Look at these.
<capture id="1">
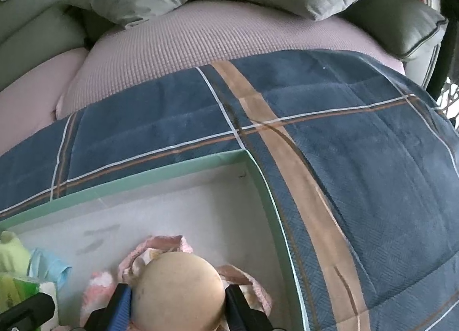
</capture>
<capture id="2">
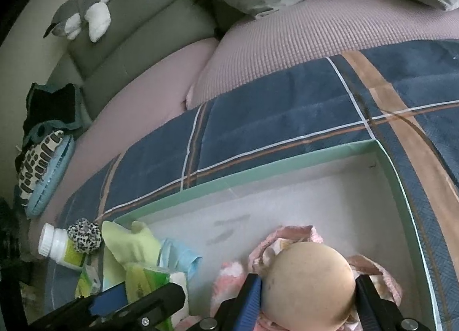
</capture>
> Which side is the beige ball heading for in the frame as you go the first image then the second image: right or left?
right
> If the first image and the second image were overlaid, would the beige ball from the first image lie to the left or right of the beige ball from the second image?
left
